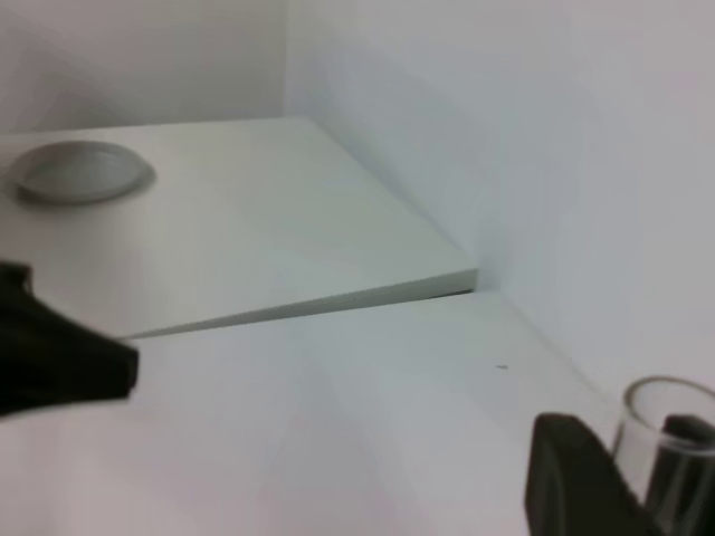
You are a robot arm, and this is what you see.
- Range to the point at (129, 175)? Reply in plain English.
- Around 1.101 meters.
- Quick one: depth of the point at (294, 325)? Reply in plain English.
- About 0.762 meters.
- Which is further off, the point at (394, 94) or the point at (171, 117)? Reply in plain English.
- That's the point at (171, 117).
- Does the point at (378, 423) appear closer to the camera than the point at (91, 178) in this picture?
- Yes.
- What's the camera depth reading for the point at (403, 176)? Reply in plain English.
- Somewhere near 1.047 meters.
